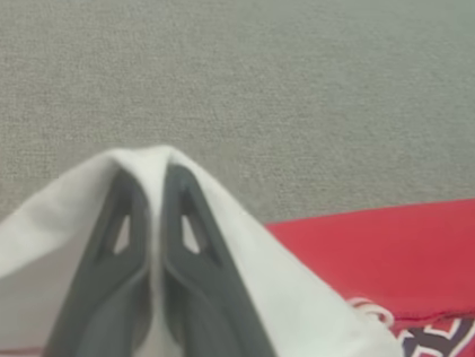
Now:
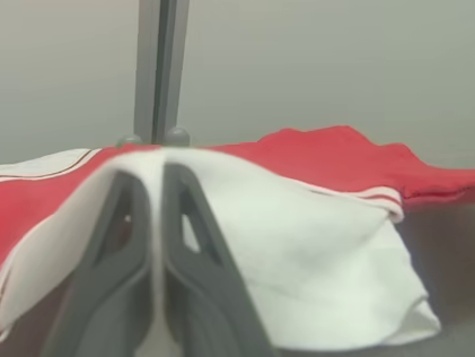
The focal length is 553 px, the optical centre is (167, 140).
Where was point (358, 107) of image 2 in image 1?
out of view
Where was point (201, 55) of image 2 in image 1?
out of view
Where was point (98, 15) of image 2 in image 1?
out of view
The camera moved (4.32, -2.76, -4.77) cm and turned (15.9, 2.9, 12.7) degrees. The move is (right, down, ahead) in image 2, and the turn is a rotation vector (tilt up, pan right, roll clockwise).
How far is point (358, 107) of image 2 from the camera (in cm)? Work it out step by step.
Same point in image 1: out of view, so can't triangulate
Depth ≈ 91.6 cm
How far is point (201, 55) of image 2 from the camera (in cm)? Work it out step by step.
Same point in image 1: out of view, so can't triangulate
Depth ≈ 78.2 cm
